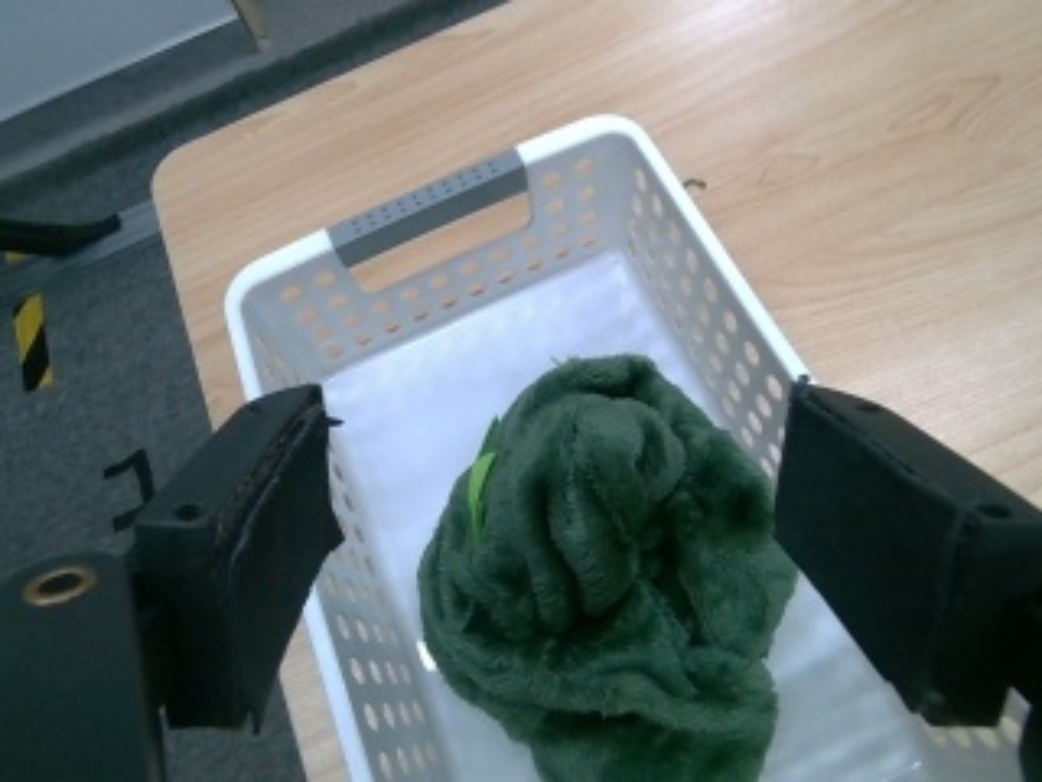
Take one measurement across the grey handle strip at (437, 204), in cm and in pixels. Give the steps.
Physical span ≈ 7.8 cm
Edge pixels: (335, 248), (523, 167)
Apparent span = √((523 − 335)² + (248 − 167)²) = 205 px
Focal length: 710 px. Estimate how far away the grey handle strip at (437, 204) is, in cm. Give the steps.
Depth = focal length × physical span / apparent span = 710 × 7.8 / 205 = 27.0 cm
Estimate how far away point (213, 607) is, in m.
0.07
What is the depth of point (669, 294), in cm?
29.2
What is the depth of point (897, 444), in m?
0.08
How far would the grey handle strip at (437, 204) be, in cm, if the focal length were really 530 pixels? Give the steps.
Depth = focal length × physical span / apparent span = 530 × 7.8 / 205 = 20.2 cm
